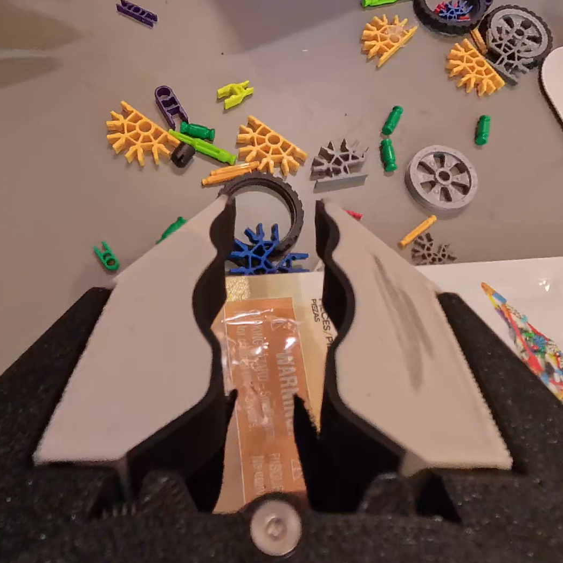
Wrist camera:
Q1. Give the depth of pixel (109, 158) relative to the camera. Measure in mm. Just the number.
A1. 215

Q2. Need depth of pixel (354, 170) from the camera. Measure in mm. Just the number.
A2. 232

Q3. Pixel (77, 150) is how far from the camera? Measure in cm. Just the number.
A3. 21.4

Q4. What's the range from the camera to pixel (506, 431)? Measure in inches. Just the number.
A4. 2.7

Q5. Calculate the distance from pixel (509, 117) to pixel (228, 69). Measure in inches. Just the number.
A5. 6.7

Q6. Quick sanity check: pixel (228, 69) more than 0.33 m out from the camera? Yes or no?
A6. No.

